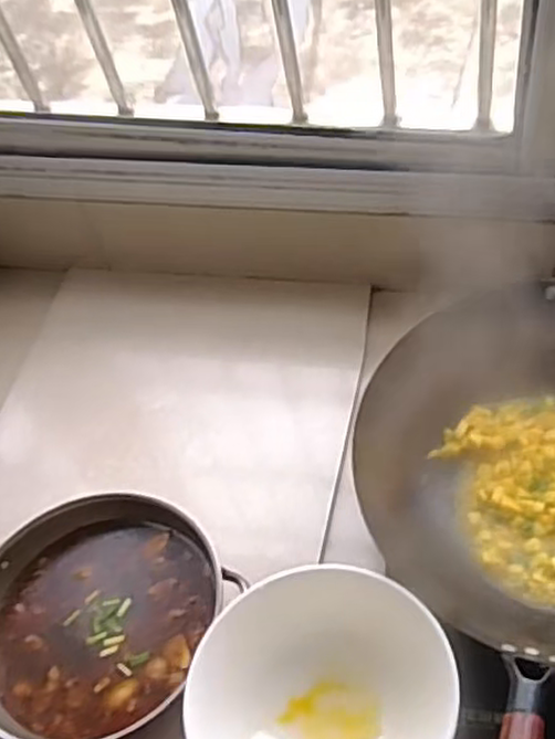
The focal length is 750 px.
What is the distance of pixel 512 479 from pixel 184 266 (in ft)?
1.715

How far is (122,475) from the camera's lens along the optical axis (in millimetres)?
824

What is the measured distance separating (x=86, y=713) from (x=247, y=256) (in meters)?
0.587

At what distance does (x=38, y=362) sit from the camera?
0.918m

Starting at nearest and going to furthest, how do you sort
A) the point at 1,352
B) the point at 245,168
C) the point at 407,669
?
the point at 407,669 → the point at 245,168 → the point at 1,352

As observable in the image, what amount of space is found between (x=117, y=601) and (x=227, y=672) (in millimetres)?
282

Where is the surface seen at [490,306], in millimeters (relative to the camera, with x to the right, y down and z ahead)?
(186, -53, 637)

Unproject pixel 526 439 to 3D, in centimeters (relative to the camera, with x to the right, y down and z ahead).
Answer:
(25.3, 7.1, 72.6)

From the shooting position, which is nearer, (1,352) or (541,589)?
(541,589)

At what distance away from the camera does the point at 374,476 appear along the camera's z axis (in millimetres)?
647

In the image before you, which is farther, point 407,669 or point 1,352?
point 1,352

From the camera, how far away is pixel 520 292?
0.639 metres

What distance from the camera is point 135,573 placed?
0.701 metres

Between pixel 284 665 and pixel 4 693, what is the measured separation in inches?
12.27

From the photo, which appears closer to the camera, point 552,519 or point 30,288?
point 552,519

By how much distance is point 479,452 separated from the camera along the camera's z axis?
2.380ft

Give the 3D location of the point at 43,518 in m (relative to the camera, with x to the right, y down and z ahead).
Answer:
(-0.213, 0.143, 0.730)

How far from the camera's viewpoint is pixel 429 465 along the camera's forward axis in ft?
2.385

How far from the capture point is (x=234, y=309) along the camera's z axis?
3.277 ft

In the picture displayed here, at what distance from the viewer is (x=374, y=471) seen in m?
0.649

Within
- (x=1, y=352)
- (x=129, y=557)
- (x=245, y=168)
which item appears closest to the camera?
(x=129, y=557)

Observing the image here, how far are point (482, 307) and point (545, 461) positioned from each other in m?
0.182

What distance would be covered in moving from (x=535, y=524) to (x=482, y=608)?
0.103m
